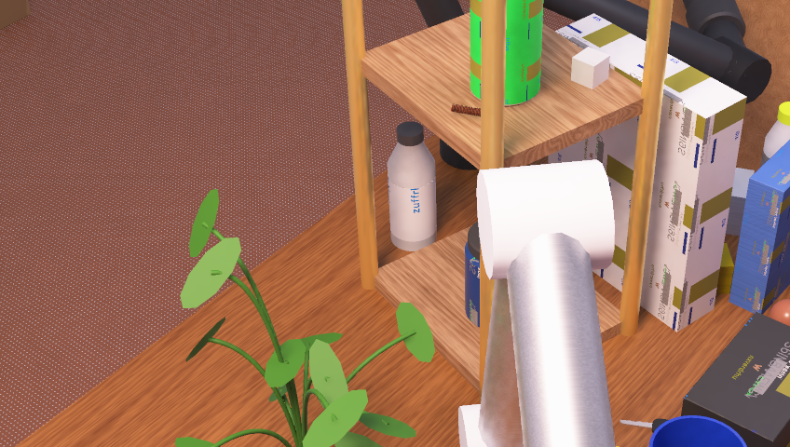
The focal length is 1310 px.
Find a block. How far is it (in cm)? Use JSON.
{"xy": [590, 67], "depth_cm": 122.6}
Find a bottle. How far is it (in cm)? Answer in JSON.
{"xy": [412, 190], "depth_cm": 147.7}
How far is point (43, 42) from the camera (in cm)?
358.2
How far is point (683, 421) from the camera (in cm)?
119.5
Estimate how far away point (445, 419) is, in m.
1.327
